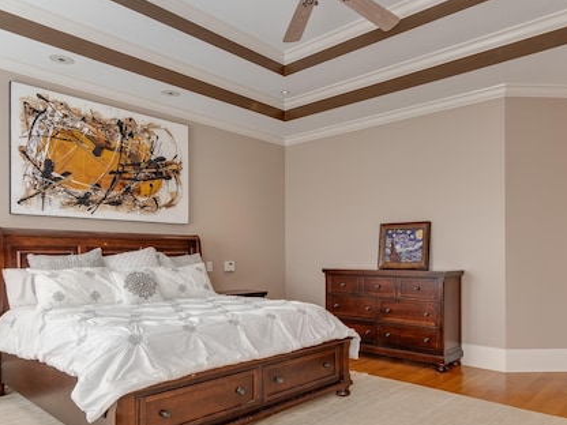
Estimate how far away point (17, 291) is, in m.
3.51
